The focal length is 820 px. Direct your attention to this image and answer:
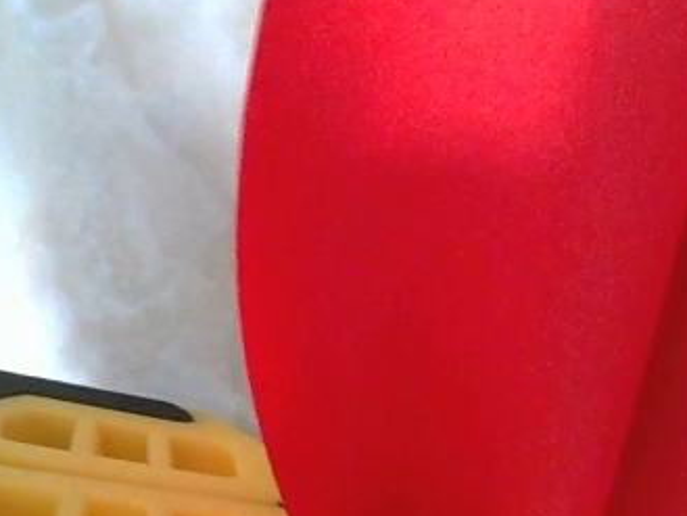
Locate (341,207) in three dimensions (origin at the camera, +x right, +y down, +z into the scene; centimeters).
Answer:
(0.0, -0.4, 7.1)

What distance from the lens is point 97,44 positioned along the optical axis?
0.146 m

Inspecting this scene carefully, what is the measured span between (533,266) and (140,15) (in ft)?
0.297

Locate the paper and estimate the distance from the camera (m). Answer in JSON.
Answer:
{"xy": [514, 224], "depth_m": 0.069}

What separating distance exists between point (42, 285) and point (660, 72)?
0.494 ft

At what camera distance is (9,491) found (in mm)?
99

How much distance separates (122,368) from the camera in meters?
0.165

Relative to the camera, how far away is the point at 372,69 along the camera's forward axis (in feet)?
0.223

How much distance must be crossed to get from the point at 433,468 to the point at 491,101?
0.108 feet

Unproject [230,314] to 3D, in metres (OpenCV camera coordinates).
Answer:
(-0.018, 0.009, 0.135)

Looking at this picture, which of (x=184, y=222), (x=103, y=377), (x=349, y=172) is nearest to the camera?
(x=349, y=172)

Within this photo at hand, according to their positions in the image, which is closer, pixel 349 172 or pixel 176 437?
pixel 349 172

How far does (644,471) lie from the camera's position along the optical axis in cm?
7.4

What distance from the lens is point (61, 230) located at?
17.1 centimetres

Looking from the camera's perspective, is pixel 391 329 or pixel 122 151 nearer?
pixel 391 329

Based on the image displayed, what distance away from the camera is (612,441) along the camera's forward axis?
0.243 feet

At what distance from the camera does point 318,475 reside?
2.95 inches
